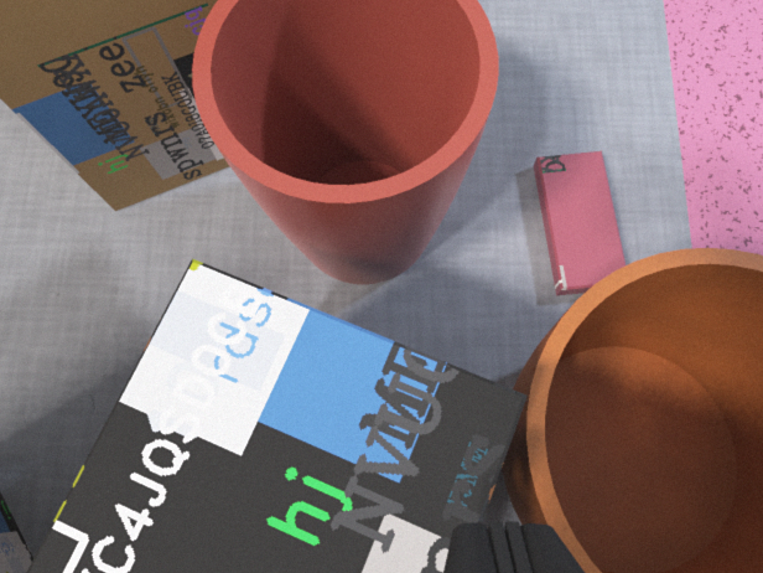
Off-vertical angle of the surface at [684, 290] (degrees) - 2°
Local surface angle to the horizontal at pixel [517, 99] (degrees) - 0°
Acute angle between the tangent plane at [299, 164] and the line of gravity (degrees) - 8°
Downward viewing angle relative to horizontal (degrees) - 73°
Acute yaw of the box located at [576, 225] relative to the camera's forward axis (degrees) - 1°
